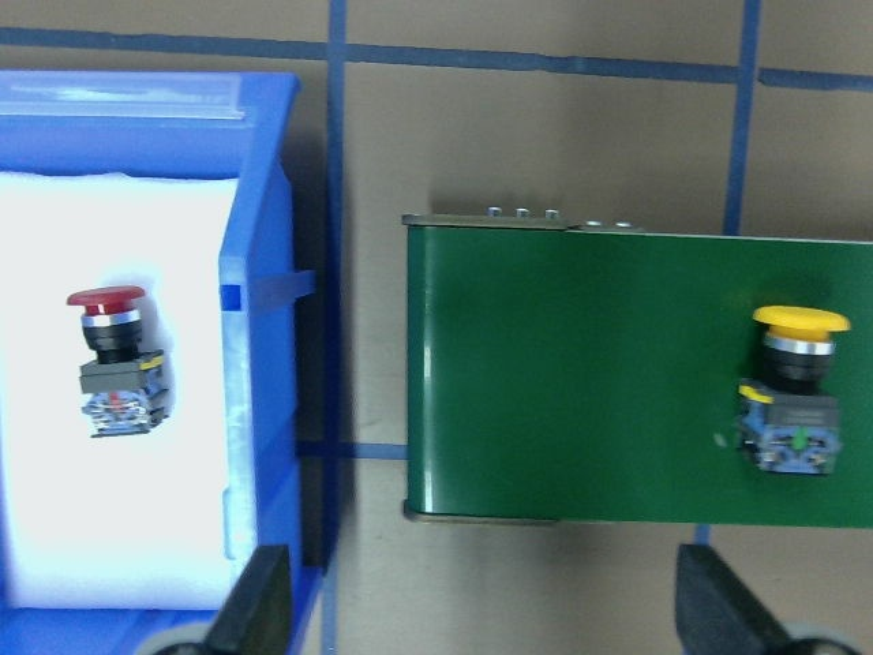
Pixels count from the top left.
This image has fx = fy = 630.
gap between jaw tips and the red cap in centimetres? 26 centimeters
